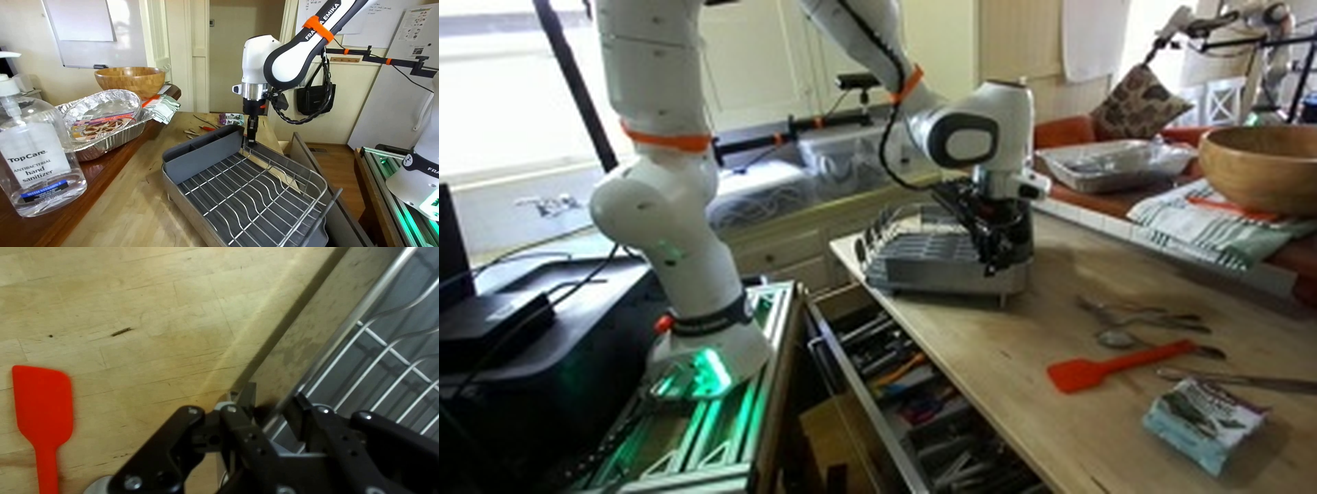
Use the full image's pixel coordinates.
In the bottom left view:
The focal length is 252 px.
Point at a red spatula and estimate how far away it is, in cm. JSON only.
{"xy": [41, 419], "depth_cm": 26.0}
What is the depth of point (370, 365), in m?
0.247
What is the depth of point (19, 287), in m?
0.227
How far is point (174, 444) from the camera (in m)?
0.099
